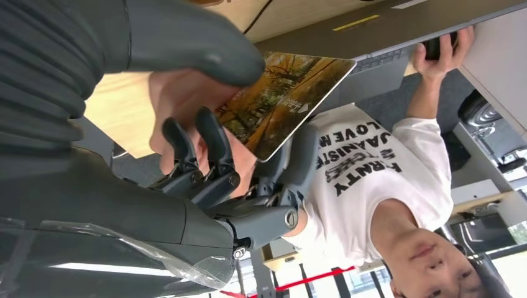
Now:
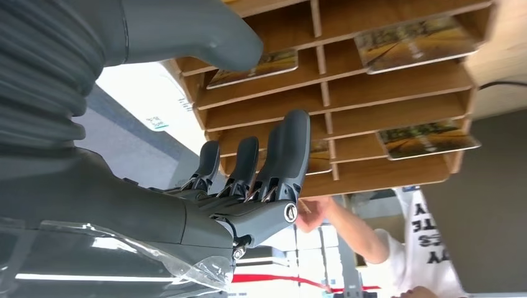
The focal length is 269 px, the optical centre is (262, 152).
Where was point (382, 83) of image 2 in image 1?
out of view
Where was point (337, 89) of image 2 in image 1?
out of view
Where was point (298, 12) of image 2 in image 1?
out of view
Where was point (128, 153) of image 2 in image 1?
out of view
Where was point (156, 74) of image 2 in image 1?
out of view
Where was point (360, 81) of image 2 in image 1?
out of view
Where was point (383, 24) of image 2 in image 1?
out of view
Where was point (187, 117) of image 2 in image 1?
out of view
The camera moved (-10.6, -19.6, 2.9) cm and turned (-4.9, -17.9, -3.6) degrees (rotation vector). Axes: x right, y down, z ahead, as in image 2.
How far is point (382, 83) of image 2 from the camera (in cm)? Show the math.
Match in image 1: out of view, so can't triangulate
Depth ≈ 19.9 cm
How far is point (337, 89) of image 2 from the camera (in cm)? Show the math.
Match in image 1: out of view, so can't triangulate
Depth ≈ 20.8 cm
